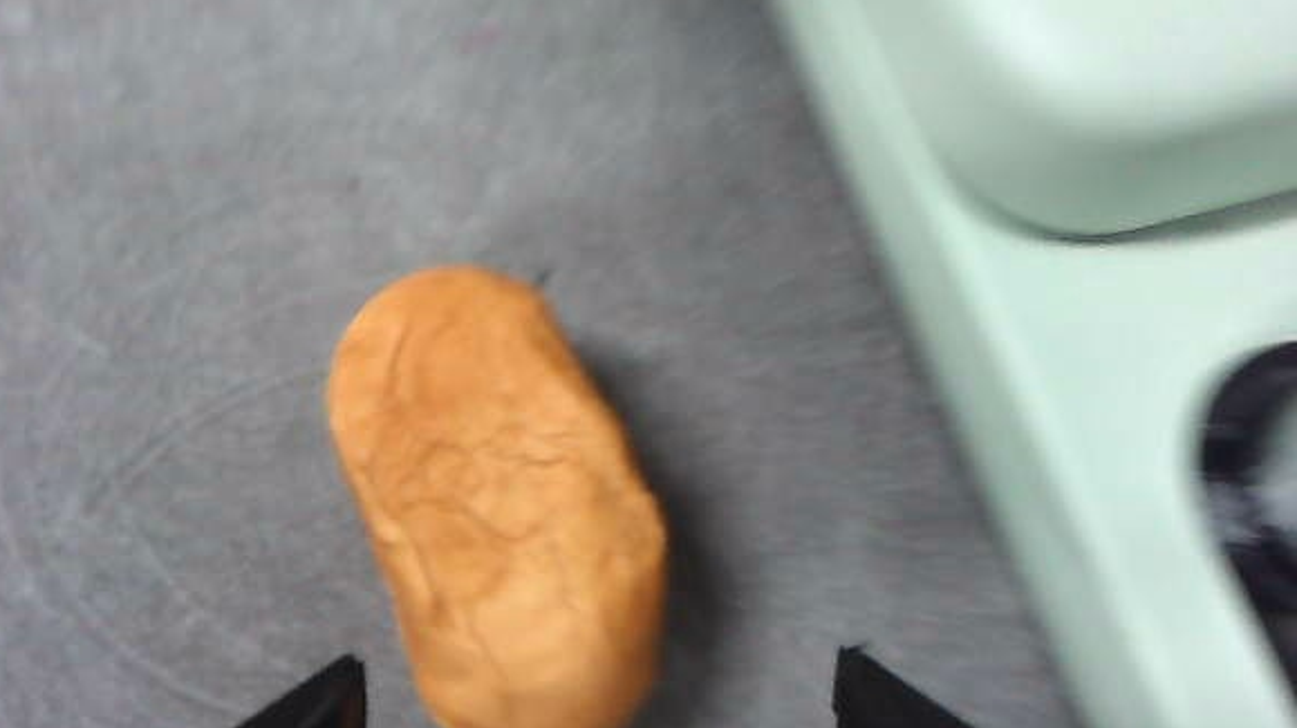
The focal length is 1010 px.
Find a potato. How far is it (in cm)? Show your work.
Location: (496, 511)
Opposite edges: (376, 557), (637, 467)
Apparent span = sqrt((637 - 376)^2 + (557 - 467)^2) = 276 px
Physical span: about 4.6 cm
Depth = focal length * physical span / apparent span = 1010 * 4.6 / 276 = 16.8 cm
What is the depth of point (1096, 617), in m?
0.157
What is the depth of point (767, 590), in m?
0.207
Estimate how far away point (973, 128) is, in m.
0.161
